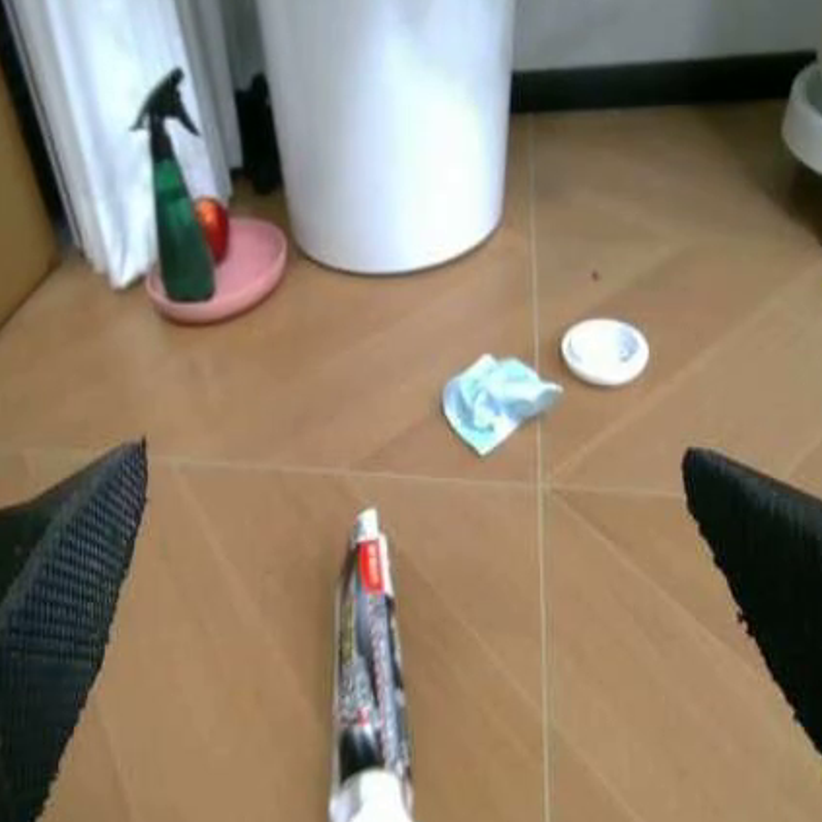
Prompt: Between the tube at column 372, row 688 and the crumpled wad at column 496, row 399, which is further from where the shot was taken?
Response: My answer is the crumpled wad.

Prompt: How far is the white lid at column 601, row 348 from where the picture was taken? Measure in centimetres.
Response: Roughly 72.6 centimetres from the viewpoint.

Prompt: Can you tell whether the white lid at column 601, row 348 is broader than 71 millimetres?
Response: yes

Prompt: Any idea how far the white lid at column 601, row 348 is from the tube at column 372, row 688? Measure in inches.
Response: My estimate is 17.3 inches.

